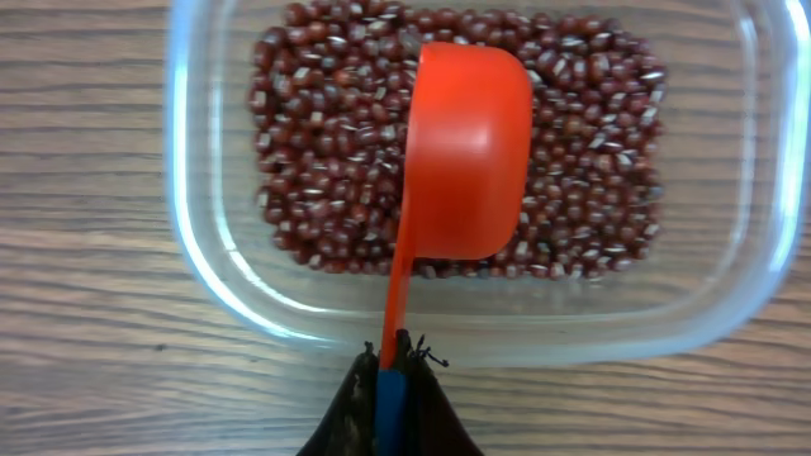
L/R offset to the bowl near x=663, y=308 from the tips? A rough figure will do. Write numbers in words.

Right by five inches

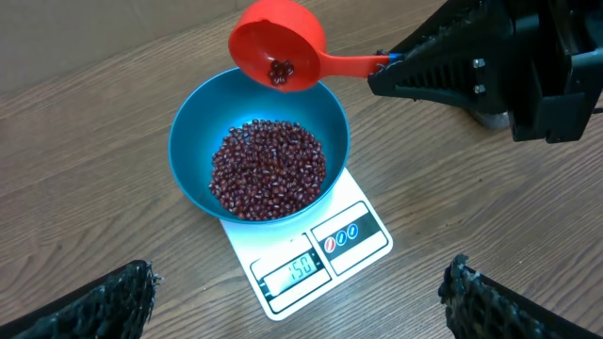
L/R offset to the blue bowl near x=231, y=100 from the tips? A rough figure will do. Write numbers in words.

Left by three inches

